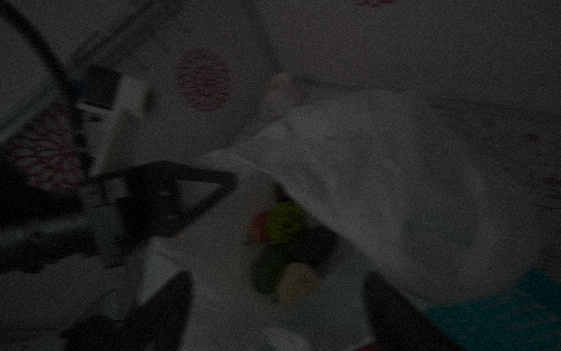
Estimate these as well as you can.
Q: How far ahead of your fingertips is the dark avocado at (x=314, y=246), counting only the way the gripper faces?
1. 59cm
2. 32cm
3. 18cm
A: 3
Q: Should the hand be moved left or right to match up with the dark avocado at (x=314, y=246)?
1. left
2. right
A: 2
